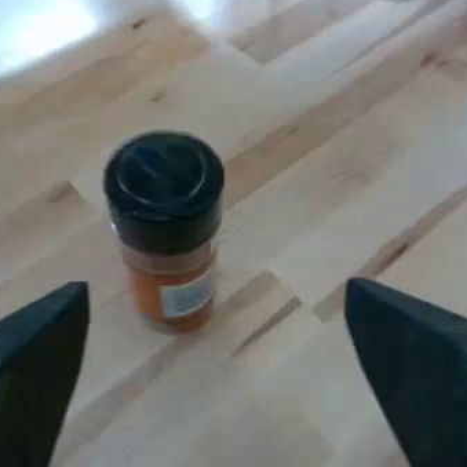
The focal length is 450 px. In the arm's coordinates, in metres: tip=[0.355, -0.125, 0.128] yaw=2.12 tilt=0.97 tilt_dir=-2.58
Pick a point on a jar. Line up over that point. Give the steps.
Jar: at (167, 226)
Where the gripper would land: (199, 422)
Gap right in the picture: about -0.013 m
Gap up in the picture: about 0.046 m
Picture right, in the arm's axes = (cos(yaw), sin(yaw)) = (cos(2.12), sin(2.12)) = (-0.522, 0.853)
Picture up, in the arm's axes = (-sin(yaw), cos(yaw)) = (-0.853, -0.522)
Move = gap right * picture right + gap up * picture up = -0.013 * (-0.522, 0.853) + 0.046 * (-0.853, -0.522) = (-0.032, -0.035) m
Goal = tip + move = (0.355, -0.125) + (-0.032, -0.035) = (0.323, -0.160) m
Length of the move = sqrt((-0.032)^2 + (-0.035)^2) = 0.047 m
Lined up to begin with (within 0.02 m)? 0.047 >= 0.02, so no
